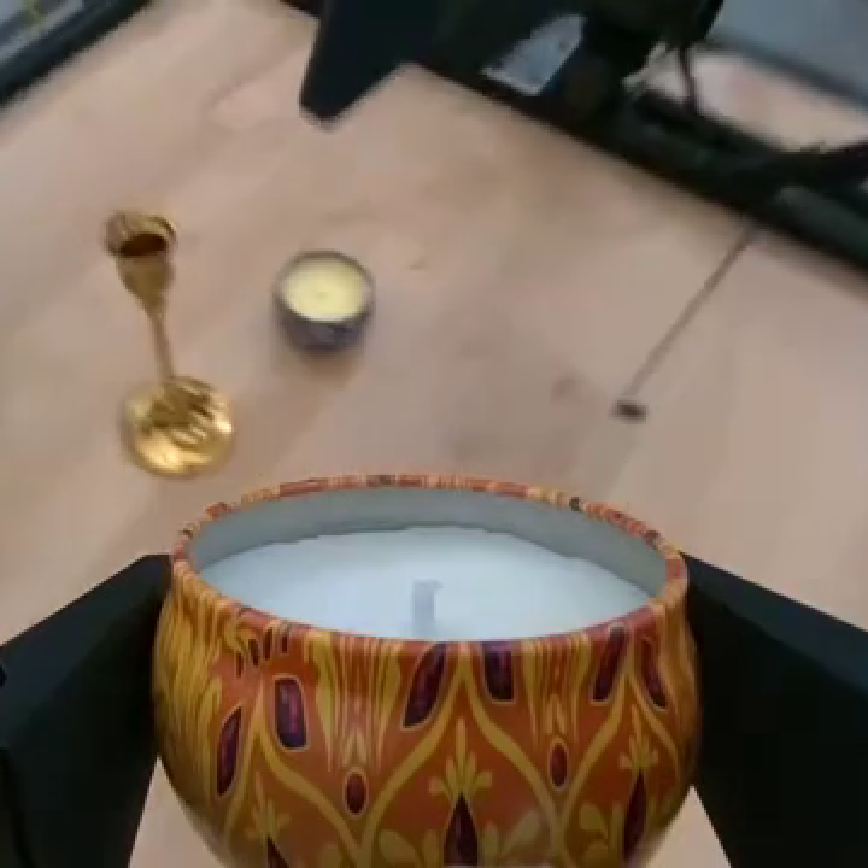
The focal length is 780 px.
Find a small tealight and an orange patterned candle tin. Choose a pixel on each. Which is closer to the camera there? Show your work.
Small tealight: pixel (326, 280), depth: about 49.3 cm
Orange patterned candle tin: pixel (427, 676), depth: about 6.4 cm
Depths: 6.4 < 49.3
Closer to the camera: orange patterned candle tin
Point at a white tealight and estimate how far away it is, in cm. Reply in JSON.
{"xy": [418, 582], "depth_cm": 9.7}
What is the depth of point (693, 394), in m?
0.508
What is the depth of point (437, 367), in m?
0.504
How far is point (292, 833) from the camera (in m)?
0.067
